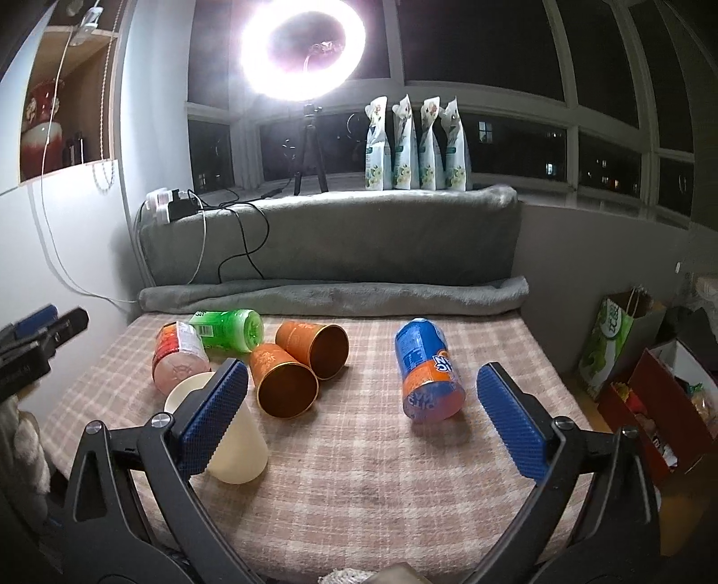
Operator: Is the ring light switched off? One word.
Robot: No
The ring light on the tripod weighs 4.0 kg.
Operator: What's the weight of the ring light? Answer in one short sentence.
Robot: The ring light weighs 4.0 kg.
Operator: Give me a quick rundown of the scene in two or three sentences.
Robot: A gripper with two blue-padded fingers is facing a checked cloth surface with some bottles and cups lying on it. Behind that is a grey fabric-covered backrest, with a lit ring light and four upright pouches by the windows. It's dark outside, and there are bags and a red box off to the right.
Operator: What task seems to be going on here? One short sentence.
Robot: The gripper looks set to pick up or tidy the bottles and cups on the checked cloth.
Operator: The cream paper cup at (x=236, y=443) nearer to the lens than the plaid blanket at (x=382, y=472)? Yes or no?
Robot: Yes.
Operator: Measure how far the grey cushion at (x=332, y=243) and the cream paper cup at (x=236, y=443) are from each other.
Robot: Approx. 0.356 m.
